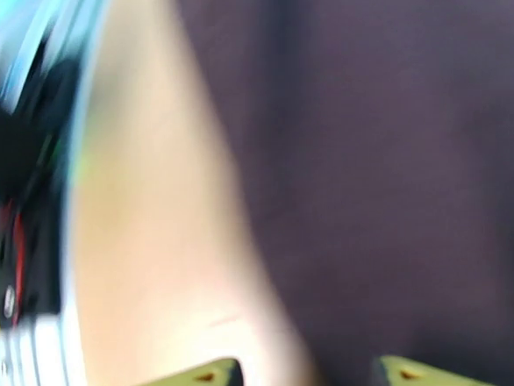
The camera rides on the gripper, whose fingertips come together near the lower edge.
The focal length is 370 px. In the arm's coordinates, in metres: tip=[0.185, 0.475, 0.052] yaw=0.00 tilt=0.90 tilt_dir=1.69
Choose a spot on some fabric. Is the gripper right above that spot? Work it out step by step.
Fabric: pixel (441, 155)
Going straight down, the gripper lands at: (329, 364)
Gap right in the image ≈ 0.049 m
Gap up in the image ≈ 0.080 m
Image right, in the arm's axes = (cos(yaw), sin(yaw)) = (cos(0.00), sin(0.00)) = (1.000, 0.000)
Image up, in the arm's axes = (-sin(yaw), cos(yaw)) = (0.000, 1.000)
Move = gap right · image right + gap up · image up = 0.049 · (1.000, 0.000) + 0.080 · (0.000, 1.000) = (0.049, 0.080) m
New position = tip + move = (0.185, 0.475) + (0.049, 0.080) = (0.234, 0.555) m
Length of the move = √(0.049² + 0.080²) = 0.094 m
Lined up (within 0.02 m)? 0.094 ≥ 0.02, so no
